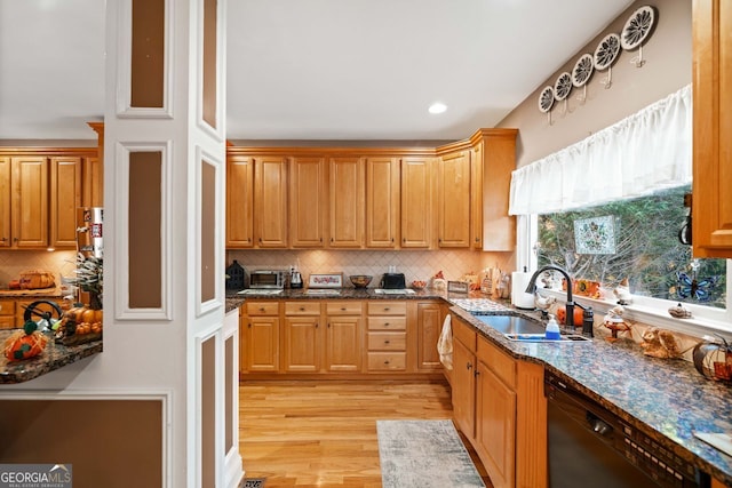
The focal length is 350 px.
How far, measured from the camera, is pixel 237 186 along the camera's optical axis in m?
3.99

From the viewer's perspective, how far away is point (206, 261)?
5.15 ft

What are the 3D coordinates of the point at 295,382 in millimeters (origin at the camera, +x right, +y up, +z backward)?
(-748, -1472, -3709)

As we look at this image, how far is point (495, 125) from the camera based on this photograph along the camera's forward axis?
12.6 ft

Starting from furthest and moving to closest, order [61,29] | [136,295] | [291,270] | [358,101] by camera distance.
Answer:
[291,270] → [358,101] → [61,29] → [136,295]

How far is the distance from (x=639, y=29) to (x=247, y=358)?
3.98m

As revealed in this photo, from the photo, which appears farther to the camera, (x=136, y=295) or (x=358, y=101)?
(x=358, y=101)

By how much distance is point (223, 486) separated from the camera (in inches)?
70.3

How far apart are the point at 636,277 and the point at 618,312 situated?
25 cm

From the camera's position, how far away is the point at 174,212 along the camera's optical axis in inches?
54.2

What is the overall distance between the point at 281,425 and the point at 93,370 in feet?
5.87

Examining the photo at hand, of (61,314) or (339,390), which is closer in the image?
(61,314)

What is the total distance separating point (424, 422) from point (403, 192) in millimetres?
2354

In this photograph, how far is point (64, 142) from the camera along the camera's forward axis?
425cm

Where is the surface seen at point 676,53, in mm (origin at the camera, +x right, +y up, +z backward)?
(1439, 885, -1616)

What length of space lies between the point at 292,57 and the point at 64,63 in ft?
5.46

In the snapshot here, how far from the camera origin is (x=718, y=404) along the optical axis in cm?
114

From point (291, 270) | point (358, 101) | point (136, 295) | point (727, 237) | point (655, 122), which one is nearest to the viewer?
point (727, 237)

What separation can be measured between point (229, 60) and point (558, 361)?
2.73 metres

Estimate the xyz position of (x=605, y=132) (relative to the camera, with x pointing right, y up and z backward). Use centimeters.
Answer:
(139, 65, -203)

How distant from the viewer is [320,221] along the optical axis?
4012 millimetres

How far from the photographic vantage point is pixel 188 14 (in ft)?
4.55
